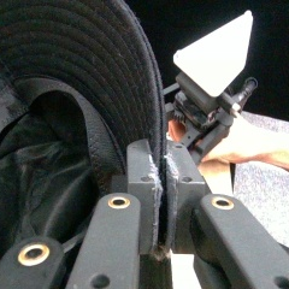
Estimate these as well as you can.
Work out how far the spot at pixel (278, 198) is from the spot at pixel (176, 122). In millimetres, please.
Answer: Just about 1126 millimetres.
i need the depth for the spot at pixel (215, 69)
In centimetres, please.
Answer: I'd say 21.6 centimetres.
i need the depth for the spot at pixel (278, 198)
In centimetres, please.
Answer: It's 122.2 centimetres away.
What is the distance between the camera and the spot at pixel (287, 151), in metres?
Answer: 0.323 metres or so.
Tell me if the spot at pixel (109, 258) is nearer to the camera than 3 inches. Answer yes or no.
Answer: Yes.
